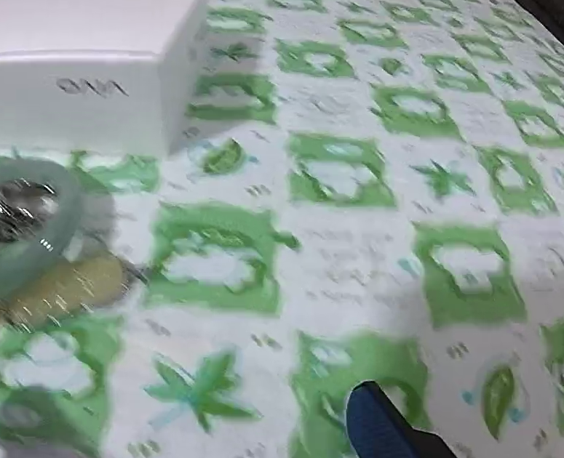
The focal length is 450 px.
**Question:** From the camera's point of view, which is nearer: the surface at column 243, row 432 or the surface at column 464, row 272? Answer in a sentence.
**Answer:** Looking at the surface at column 243, row 432 and the surface at column 464, row 272, the camera sits closer to the surface at column 243, row 432.

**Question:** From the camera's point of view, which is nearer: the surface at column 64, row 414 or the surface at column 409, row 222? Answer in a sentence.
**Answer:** Looking at the surface at column 64, row 414 and the surface at column 409, row 222, the camera sits closer to the surface at column 64, row 414.

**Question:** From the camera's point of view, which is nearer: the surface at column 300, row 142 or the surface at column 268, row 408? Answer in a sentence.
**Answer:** Looking at the surface at column 300, row 142 and the surface at column 268, row 408, the camera sits closer to the surface at column 268, row 408.

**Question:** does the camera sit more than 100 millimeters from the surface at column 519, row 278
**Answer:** Yep

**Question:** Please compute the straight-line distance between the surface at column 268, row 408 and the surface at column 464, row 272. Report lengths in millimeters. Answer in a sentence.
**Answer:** From the surface at column 268, row 408 to the surface at column 464, row 272 it is 89 millimeters.

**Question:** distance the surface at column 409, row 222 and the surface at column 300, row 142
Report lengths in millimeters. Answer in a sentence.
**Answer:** The direct distance between the surface at column 409, row 222 and the surface at column 300, row 142 works out to 58 millimeters.

